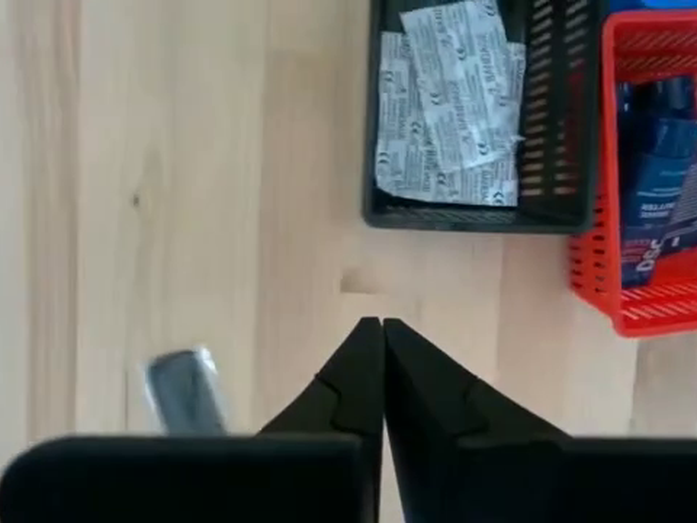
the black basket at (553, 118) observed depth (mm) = 246
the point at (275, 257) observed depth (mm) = 259
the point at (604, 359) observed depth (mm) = 291
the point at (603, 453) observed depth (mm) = 35
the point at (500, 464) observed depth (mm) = 49
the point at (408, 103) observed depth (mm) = 256
